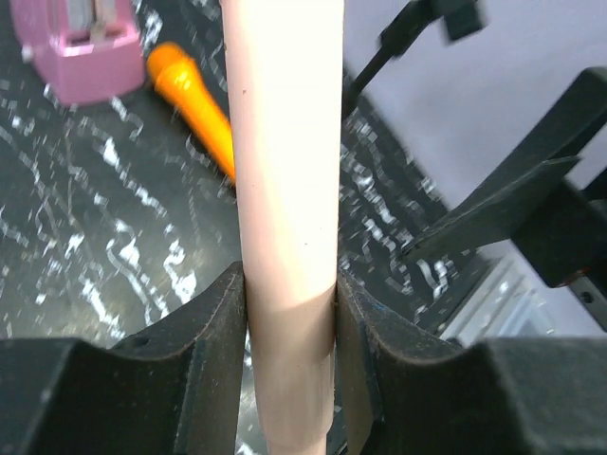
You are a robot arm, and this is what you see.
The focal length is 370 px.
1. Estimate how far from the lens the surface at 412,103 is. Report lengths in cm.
That's 55.9 centimetres.
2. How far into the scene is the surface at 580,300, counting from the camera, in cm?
Depth: 19.6 centimetres.
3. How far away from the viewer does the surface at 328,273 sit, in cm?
About 12.1 centimetres.
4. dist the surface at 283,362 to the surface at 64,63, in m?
Roughly 0.354 metres in a straight line.
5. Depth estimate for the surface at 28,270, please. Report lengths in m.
Roughly 0.315 metres from the viewpoint.
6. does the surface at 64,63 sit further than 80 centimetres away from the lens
Nope
